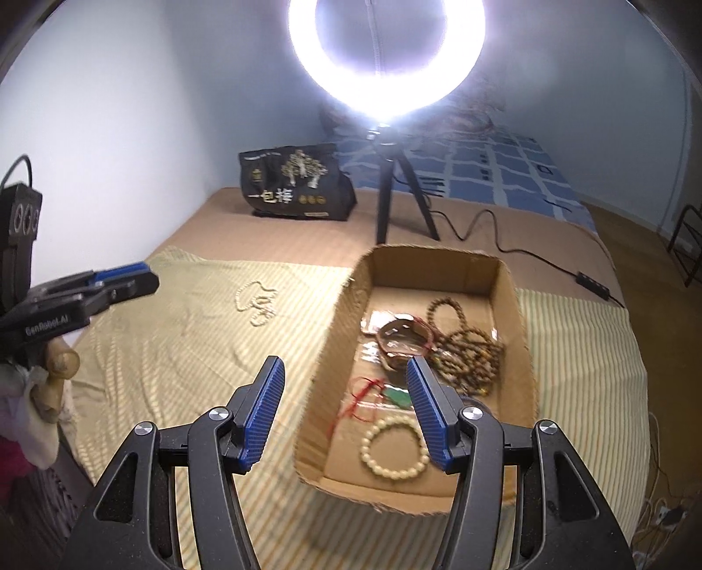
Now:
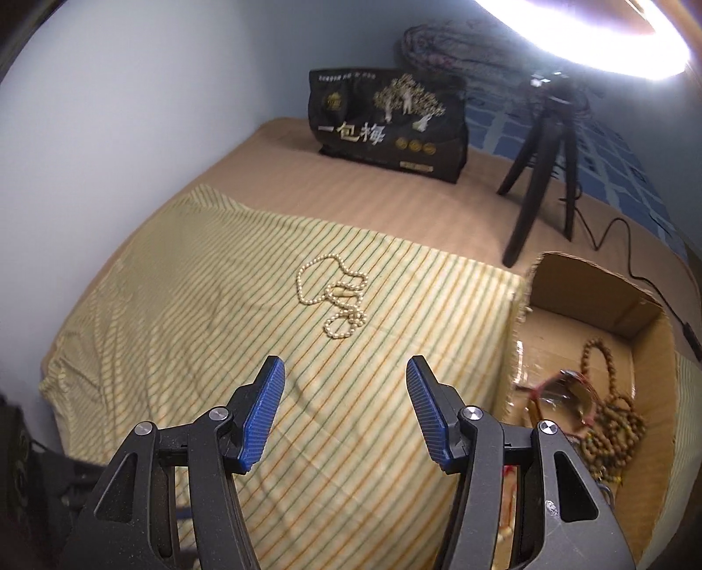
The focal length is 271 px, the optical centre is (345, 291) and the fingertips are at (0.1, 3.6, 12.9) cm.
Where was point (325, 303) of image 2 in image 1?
[252, 308]
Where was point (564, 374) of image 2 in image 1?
[399, 319]
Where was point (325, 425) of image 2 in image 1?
[251, 372]
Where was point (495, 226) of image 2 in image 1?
[369, 243]
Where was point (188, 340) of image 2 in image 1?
[169, 343]
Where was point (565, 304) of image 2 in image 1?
[410, 280]
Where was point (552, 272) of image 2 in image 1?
[388, 260]
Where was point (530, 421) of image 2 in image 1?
[383, 356]
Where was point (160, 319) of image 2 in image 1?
[149, 336]
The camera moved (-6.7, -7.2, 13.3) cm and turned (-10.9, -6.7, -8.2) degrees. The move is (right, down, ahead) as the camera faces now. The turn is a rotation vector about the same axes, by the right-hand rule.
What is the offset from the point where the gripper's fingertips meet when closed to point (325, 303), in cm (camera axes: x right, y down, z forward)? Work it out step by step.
Same point in image 1: (252, 308)
Lens distortion: small
Without the rotation = (252, 308) rotated by (10.9, 6.7, 8.2) degrees = (288, 246)
Parallax in y = 246 − 303 = -57 px
Pixels from centre = 246 − 291 = -45 px
Depth = (focal length × move down − pixels from centre × move ahead) / parallax = (271 × (-7.2) − (-45) × 13.3) / (-57) = (-1951.2 − (-598.5)) / (-57) = -1352.7 / (-57) = 23.7 cm
Right of the camera = (x − centre x) × depth / focal length = (325 − 345) × 23.7 / 271 = -1.7 cm
Down from the camera = (y − centre y) × depth / focal length = (303 − 291) × 23.7 / 271 = 1.0 cm
Offset = (right, down, depth) − fingertips = (-1.7, 1.0, 23.7) − (0.1, 3.6, 12.9) = (-1.8, -2.6, 10.8) cm
Would the fingertips close on that exact spot? no
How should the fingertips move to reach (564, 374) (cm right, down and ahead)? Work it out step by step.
Same point in image 1: (399, 319)
Lens distortion: too large to triangulate
Depth ≈ 13.8 cm
Right of the camera ≈ 15.5 cm
Down from the camera ≈ 5.9 cm
Offset = (right, down, depth) − fingertips = (15.5, 5.9, 13.8) − (0.1, 3.6, 12.9) = (15.4, 2.3, 0.9) cm
Would the fingertips close on that exact spot? no
